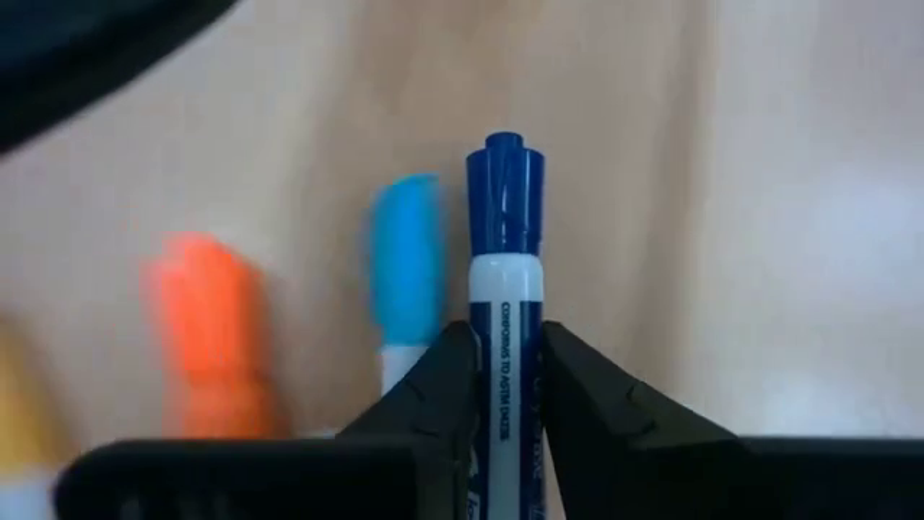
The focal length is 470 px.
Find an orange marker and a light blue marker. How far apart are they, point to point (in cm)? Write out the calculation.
Orange marker: at (210, 325), depth ≈ 9.4 cm
Light blue marker: at (403, 259), depth ≈ 9.9 cm
Offset in the image plane ≈ 4.1 cm
Depth offset = 9.9 − 9.4 = 0.5 cm
Straight-line distance = √(offset in the image plane² + depth offset²) = √(4.1² + 0.5²) = 4.1 cm
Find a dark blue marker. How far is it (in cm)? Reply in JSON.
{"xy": [503, 275], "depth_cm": 9.3}
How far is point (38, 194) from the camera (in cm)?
10.3
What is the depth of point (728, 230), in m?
0.130
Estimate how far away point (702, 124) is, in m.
0.133
